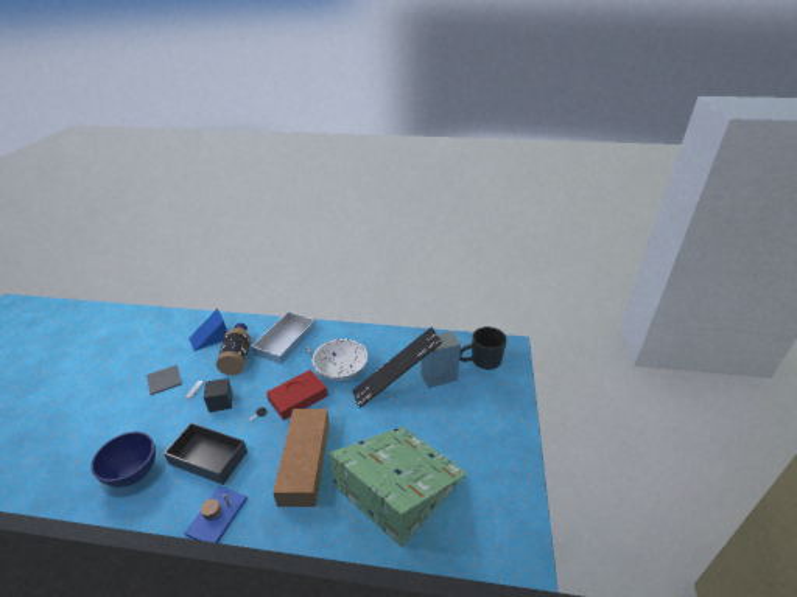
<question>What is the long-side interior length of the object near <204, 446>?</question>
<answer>about 12 cm</answer>
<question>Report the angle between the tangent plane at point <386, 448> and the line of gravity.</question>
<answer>about 61 degrees</answer>
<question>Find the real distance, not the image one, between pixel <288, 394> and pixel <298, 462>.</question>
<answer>about 18 cm</answer>
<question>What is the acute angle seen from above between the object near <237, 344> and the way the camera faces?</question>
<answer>about 4 degrees</answer>
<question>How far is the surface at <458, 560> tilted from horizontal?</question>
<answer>about 0 degrees</answer>
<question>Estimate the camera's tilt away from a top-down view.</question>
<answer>about 54 degrees</answer>
